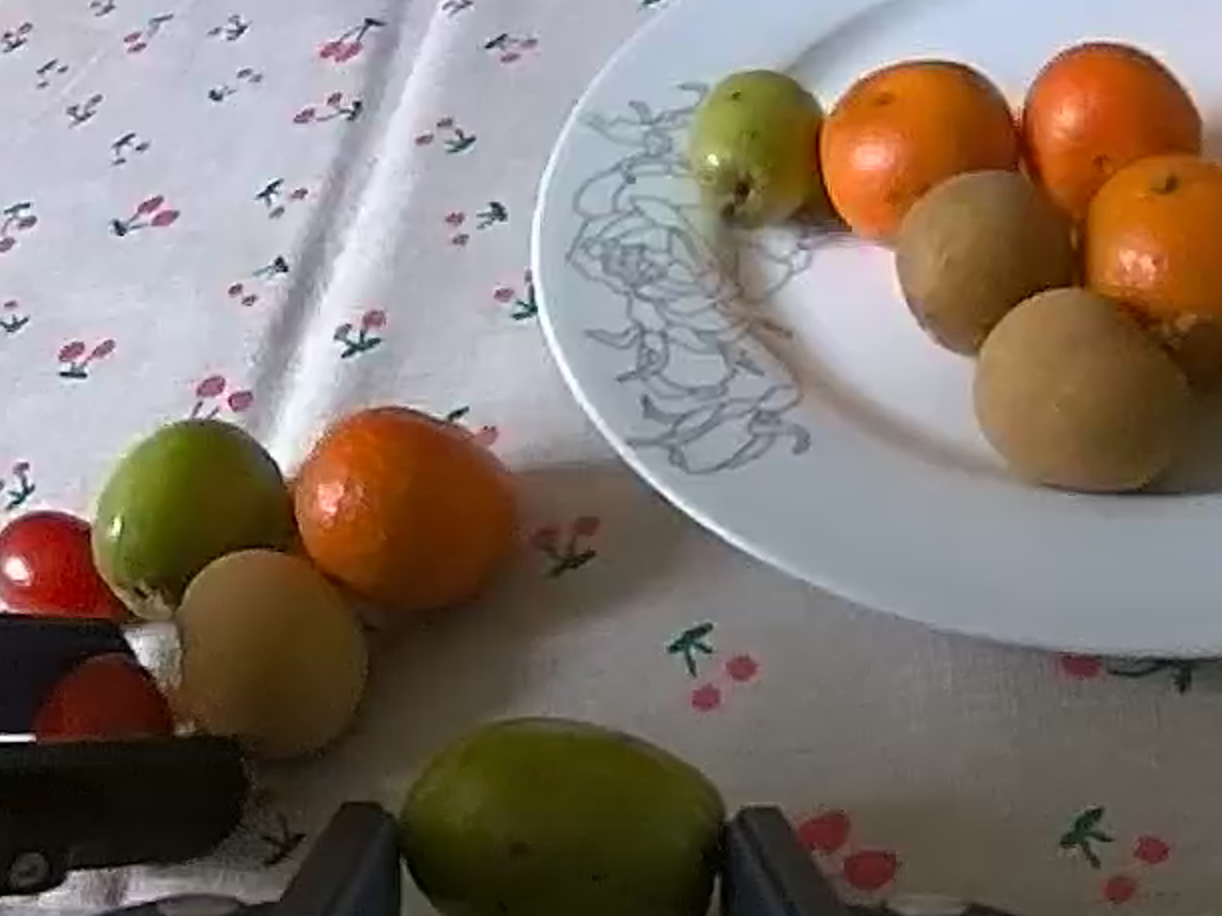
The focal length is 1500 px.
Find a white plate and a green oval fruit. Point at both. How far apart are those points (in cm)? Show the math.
White plate: at (767, 379), depth ≈ 22.4 cm
Green oval fruit: at (189, 495), depth ≈ 22.3 cm
Gap across the image ≈ 9.0 cm
Depth gap = 22.4 - 22.3 = 0.1 cm
Total distance = sqrt(gap across the image^2 + depth gap^2) = sqrt(9.0^2 + 0.1^2) = 9.0 cm
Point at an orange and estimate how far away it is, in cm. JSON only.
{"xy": [1189, 243], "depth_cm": 19.2}
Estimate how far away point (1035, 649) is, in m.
0.190
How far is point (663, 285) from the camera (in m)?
0.242
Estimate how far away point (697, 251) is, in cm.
24.7
